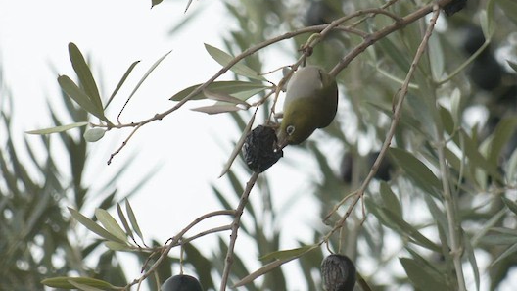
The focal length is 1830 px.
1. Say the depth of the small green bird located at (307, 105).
93.1 centimeters.
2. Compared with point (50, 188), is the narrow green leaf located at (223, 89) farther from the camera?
No.
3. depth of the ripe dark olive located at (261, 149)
96.0 centimeters.
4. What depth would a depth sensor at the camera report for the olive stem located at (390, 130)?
93.2 centimeters.
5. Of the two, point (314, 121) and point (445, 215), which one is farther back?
Point (445, 215).
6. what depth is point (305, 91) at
93.5 centimeters.
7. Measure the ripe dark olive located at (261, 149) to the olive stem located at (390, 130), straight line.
7.2 centimeters.
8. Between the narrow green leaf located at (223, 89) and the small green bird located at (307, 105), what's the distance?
7.9 centimeters.
